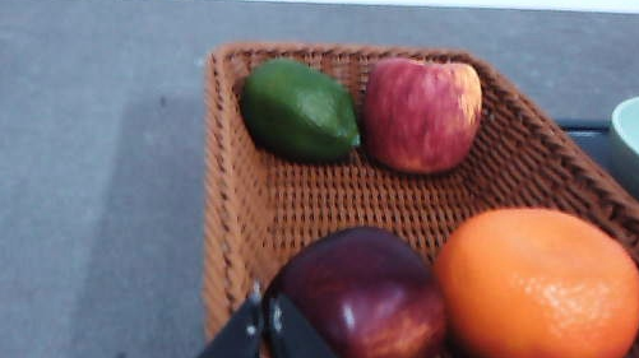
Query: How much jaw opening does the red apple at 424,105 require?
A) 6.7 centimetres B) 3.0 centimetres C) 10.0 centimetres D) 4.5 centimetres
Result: A
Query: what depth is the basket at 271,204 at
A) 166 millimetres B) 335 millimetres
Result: B
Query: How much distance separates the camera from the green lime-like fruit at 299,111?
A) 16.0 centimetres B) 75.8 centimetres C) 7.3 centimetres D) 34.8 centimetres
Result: D
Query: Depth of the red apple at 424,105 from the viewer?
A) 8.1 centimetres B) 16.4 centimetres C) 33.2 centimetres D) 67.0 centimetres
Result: C
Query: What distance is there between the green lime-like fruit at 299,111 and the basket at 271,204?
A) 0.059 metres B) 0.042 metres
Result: A
